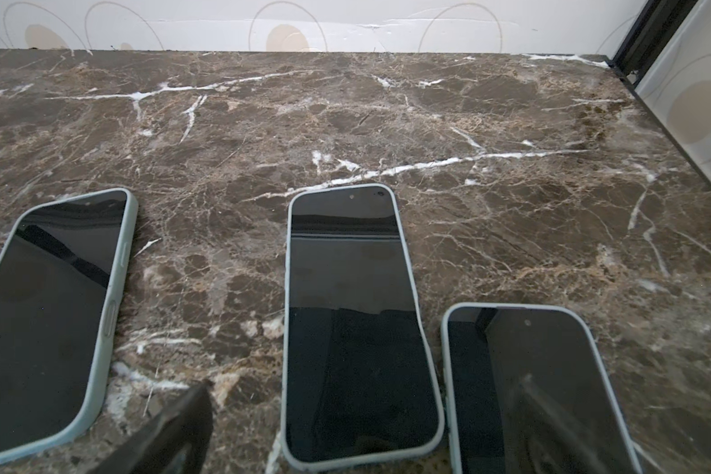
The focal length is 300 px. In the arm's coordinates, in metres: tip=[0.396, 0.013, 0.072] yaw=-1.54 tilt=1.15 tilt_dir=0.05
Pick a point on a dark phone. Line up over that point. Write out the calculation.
Dark phone: pixel (505, 344)
Going straight down, the gripper lands at: (360, 424)
Error right in the picture ≈ 0.073 m
Error up in the picture ≈ 0.032 m
Picture right, in the arm's axes = (cos(yaw), sin(yaw)) = (cos(-1.54), sin(-1.54)) = (0.031, -1.000)
Picture up, in the arm's axes = (-sin(yaw), cos(yaw)) = (1.000, 0.031)
Move = error right × picture right + error up × picture up = 0.073 × (0.031, -1.000) + 0.032 × (1.000, 0.031) = (0.034, -0.072) m
New position = tip + move = (0.396, 0.013) + (0.034, -0.072) = (0.430, -0.059) m
Length of the move = √(0.034² + (-0.072)²) = 0.080 m
Lined up to begin with (within 0.02 m)? 0.080 ≥ 0.02, so no
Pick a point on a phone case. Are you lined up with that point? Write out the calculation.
Phone case: pixel (86, 415)
Going straight down, the gripper lands at: (360, 424)
Error right in the picture ≈ -0.131 m
Error up in the picture ≈ 0.005 m
Picture right, in the arm's axes = (cos(yaw), sin(yaw)) = (cos(-1.54), sin(-1.54)) = (0.031, -1.000)
Picture up, in the arm's axes = (-sin(yaw), cos(yaw)) = (1.000, 0.031)
Move = error right × picture right + error up × picture up = -0.131 × (0.031, -1.000) + 0.005 × (1.000, 0.031) = (0.001, 0.131) m
New position = tip + move = (0.396, 0.013) + (0.001, 0.131) = (0.397, 0.144) m
Length of the move = √(0.001² + 0.131²) = 0.131 m
Lined up (within 0.02 m)? 0.131 ≥ 0.02, so no
